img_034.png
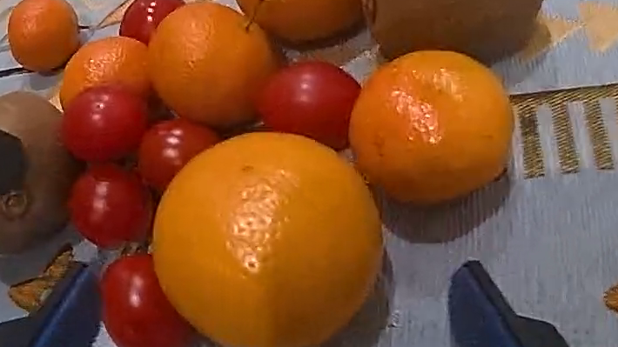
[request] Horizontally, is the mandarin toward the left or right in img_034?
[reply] right
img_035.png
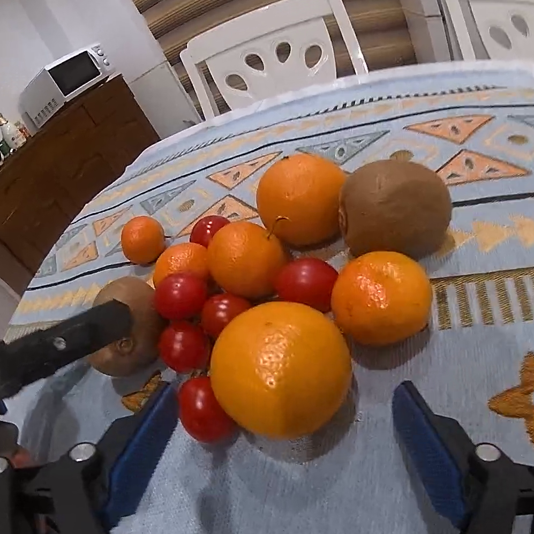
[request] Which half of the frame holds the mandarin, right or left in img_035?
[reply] right
